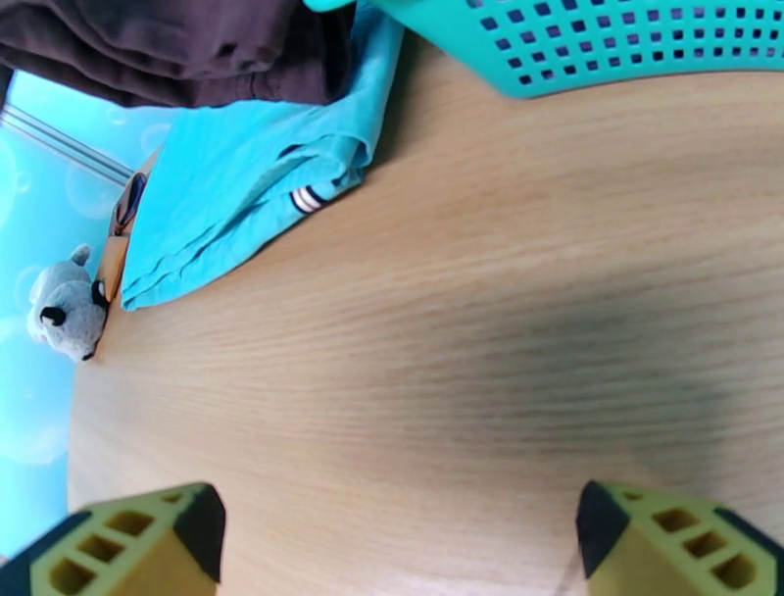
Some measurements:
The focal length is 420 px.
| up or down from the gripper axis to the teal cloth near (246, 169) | up |
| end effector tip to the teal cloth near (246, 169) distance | 229mm |
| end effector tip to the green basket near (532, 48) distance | 164mm |
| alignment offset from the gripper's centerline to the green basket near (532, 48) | right: 48mm, then up: 116mm |
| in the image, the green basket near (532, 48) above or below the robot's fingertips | above |
